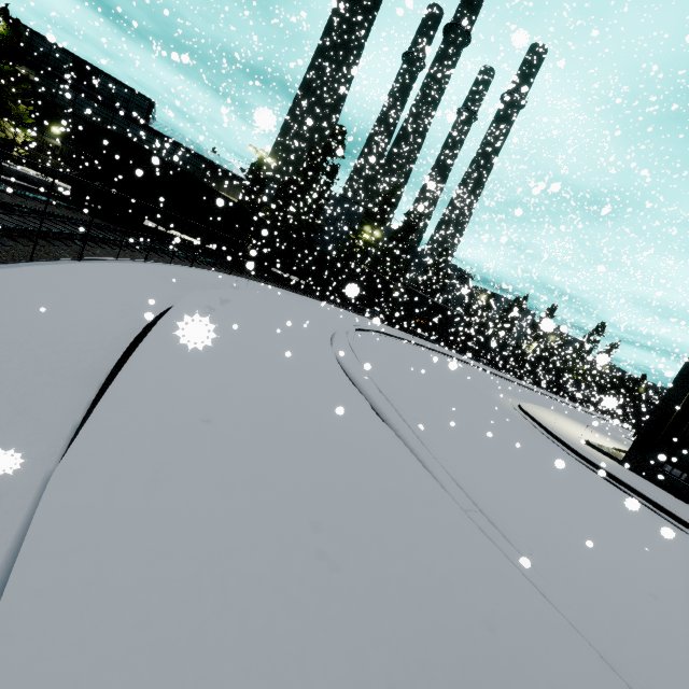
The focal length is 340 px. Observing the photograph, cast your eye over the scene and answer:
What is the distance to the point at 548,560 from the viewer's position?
5.50 metres

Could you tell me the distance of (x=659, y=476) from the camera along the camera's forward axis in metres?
12.8

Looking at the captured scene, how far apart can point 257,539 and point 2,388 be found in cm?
317

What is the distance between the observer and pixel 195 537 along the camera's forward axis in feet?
9.12

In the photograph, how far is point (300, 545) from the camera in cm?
318

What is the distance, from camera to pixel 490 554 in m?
4.39

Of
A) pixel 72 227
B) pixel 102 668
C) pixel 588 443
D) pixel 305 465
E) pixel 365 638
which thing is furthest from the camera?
pixel 588 443

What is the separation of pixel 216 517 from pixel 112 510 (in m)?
0.81

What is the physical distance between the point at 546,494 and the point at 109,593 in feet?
30.5

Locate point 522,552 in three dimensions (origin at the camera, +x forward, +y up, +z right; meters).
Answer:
(4.75, -2.87, 2.45)

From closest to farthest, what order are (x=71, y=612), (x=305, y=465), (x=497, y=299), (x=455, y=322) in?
(x=71, y=612) → (x=305, y=465) → (x=455, y=322) → (x=497, y=299)

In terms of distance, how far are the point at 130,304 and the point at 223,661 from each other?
776cm

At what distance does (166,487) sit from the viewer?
313 centimetres

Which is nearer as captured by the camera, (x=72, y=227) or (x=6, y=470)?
(x=6, y=470)

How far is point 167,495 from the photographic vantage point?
3049 mm

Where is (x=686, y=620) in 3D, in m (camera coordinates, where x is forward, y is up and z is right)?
(5.64, -4.52, 5.60)

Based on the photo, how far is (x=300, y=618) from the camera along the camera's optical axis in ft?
8.32

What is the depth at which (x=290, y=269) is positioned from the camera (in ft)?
112

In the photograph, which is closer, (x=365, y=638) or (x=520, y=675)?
(x=365, y=638)

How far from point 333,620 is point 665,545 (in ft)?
35.8

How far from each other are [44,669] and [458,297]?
69.4 meters

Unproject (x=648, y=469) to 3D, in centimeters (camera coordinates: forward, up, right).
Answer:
(1581, -576, 1396)

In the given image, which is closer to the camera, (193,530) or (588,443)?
(193,530)
